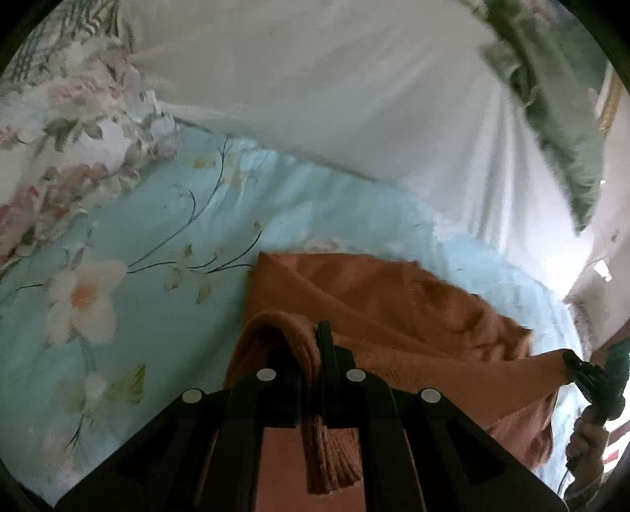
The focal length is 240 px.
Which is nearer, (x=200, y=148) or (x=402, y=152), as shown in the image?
(x=200, y=148)

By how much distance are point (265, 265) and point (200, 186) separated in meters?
0.13

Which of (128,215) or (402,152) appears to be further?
(402,152)

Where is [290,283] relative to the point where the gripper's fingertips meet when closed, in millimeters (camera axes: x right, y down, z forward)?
(-16, -19, 68)

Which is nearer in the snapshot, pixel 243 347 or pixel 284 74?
pixel 243 347

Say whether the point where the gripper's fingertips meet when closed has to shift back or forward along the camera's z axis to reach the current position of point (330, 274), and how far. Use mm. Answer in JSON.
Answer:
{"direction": "forward", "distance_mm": 102}

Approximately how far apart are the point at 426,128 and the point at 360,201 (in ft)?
0.49

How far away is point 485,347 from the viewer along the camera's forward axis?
10.33 inches

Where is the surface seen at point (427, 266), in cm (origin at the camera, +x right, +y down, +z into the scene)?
(16.1, 0.2, 30.7)

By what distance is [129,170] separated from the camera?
0.22 metres

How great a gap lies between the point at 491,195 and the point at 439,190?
4.61 inches

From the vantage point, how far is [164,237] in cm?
19.9

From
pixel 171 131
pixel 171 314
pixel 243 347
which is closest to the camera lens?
pixel 243 347

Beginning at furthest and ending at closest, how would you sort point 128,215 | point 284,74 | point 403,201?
point 403,201 > point 284,74 > point 128,215

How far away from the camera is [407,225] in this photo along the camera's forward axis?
0.33 metres

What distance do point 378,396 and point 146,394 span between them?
0.16 meters

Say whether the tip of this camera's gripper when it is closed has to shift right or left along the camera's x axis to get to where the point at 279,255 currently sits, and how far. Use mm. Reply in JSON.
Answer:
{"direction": "left", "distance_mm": 28}

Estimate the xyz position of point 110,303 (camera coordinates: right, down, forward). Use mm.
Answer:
(-167, 32, 150)

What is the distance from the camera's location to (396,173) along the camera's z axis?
1.103 ft

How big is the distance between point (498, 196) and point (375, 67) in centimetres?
31.9

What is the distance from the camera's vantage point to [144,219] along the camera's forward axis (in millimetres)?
199

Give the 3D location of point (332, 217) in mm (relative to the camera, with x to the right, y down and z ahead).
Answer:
(26, -56, 286)

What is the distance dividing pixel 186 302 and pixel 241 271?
57mm

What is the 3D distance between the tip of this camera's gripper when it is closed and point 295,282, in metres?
0.07

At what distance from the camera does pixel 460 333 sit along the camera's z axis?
0.26 metres

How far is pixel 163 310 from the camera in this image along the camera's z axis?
6.57 inches

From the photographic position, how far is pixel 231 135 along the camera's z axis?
296 mm
